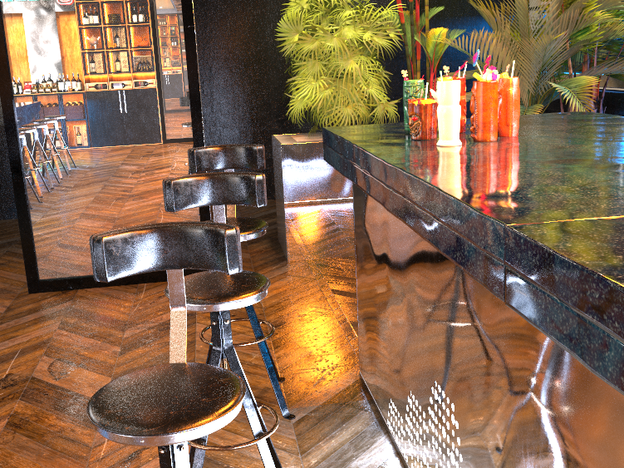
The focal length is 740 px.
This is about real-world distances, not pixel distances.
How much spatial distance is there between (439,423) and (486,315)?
0.60m

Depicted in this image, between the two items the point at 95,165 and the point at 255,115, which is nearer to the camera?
the point at 95,165

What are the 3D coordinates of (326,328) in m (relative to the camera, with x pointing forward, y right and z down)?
(4.07, 0.08, 0.52)

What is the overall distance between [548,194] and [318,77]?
3.70m

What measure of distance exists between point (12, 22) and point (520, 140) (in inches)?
140

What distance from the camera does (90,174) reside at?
491 cm

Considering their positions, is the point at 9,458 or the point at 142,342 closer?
the point at 9,458

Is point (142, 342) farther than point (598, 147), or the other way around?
point (142, 342)

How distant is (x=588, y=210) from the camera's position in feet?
4.42

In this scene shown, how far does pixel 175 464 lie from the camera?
1538 millimetres

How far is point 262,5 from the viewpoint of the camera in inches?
293

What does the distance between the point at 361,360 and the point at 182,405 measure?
197 cm

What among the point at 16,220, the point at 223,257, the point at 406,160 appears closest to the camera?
the point at 223,257

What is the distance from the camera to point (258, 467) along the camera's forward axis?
2.73 meters

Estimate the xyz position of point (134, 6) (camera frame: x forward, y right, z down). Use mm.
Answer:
(4714, -1136, -1455)

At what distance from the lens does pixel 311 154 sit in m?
5.30

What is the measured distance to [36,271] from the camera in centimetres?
498

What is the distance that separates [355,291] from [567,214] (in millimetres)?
3393

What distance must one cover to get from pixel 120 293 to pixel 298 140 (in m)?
1.75

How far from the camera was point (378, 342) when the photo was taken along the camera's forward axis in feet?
9.69

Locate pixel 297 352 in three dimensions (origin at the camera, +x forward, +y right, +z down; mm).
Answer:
(3765, -76, 606)

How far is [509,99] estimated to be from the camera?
2476 millimetres

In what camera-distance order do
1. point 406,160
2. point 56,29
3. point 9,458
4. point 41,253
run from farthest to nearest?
1. point 41,253
2. point 56,29
3. point 9,458
4. point 406,160
